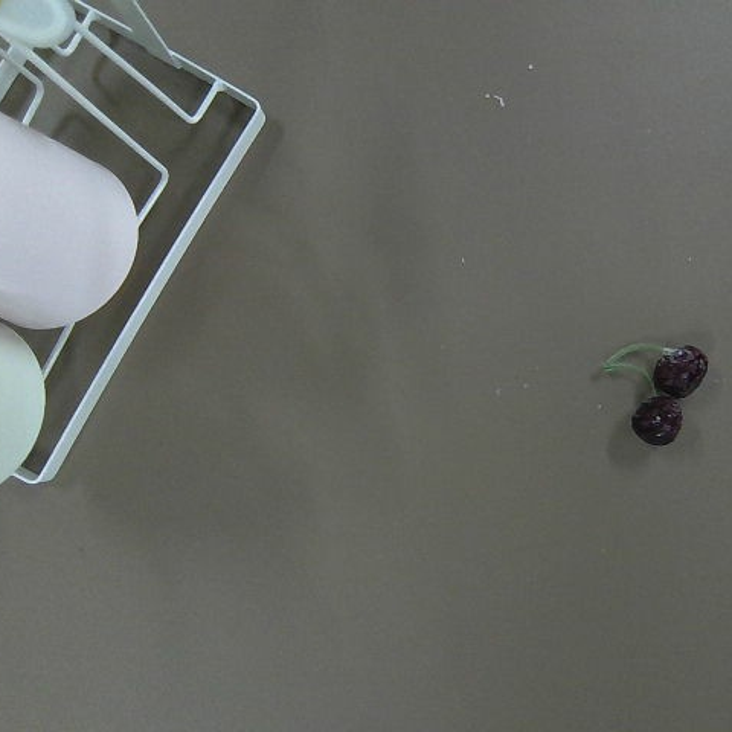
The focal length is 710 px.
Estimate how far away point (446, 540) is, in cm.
37.2
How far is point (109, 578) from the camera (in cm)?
36.4
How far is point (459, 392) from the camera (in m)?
0.379
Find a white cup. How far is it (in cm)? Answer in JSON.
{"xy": [46, 229], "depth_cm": 24.7}
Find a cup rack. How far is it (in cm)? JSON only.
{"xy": [41, 61], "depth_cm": 35.1}
